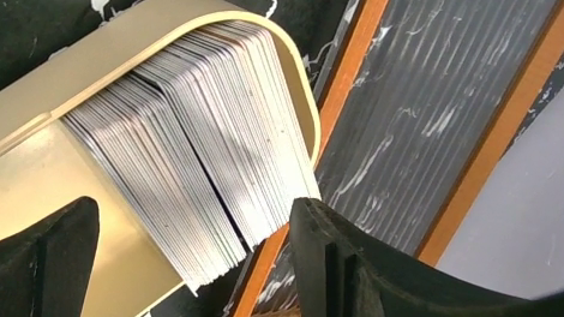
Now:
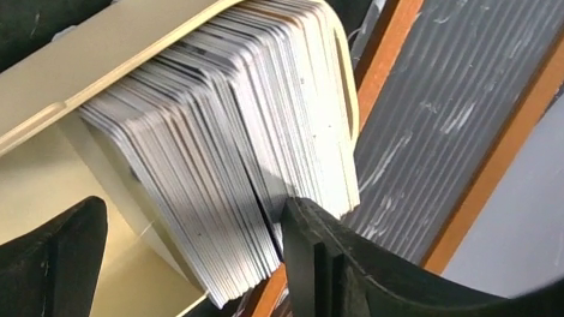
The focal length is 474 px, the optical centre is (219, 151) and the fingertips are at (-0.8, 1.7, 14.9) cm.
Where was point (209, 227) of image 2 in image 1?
[175, 219]
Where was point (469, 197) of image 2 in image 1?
[456, 197]
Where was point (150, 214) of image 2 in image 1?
[124, 208]
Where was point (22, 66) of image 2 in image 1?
[20, 83]
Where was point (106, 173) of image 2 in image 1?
[93, 174]
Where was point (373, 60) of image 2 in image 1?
[338, 71]
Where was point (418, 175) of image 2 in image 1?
[401, 176]
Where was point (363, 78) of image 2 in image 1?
[330, 87]
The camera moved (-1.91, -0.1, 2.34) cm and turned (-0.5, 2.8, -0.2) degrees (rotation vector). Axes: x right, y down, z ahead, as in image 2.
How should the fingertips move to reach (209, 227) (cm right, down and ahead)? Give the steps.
Same point in image 1: (175, 219)
Lens distortion: small
Without the rotation = (175, 219) rotated by (0.5, -2.8, 0.2) degrees = (151, 215)
Parallax in x = 151 − 209 = -58 px
Pixels from centre = 151 − 219 = -68 px
Depth = (focal length × move right − pixels from centre × move ahead) / parallax = (474 × (-1.91) − (-68) × 2.34) / (-58) = (-905.34 − (-159.12)) / (-58) = -746.22 / (-58) = 12.9 cm
Right of the camera = (x − centre x) × depth / focal length = (209 − 219) × 12.9 / 474 = -0.3 cm
Down from the camera = (y − centre y) × depth / focal length = (227 − 151) × 12.9 / 474 = 2.1 cm
Offset = (right, down, depth) − fingertips = (-0.3, 2.1, 12.9) − (-0.8, 1.7, 14.9) = (0.5, 0.4, -2.0) cm
Is that point where the fingertips would close? maybe
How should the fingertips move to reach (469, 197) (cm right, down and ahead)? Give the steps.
Same point in image 1: (456, 197)
Lens distortion: small
Without the rotation = (456, 197) rotated by (0.5, -2.8, 0.2) degrees = (427, 193)
Parallax in x = 427 − 469 = -42 px
Pixels from centre = 427 − 219 = 208 px
Depth = (focal length × move right − pixels from centre × move ahead) / parallax = (474 × (-1.91) − 208 × 2.34) / (-42) = (-905.34 − 486.72) / (-42) = -1392.06 / (-42) = 33.1 cm
Right of the camera ≈ 17.7 cm
Down from the camera ≈ 3.3 cm
Offset = (right, down, depth) − fingertips = (17.7, 3.3, 33.1) − (-0.8, 1.7, 14.9) = (18.5, 1.6, 18.2) cm
Is that point where the fingertips would close? no
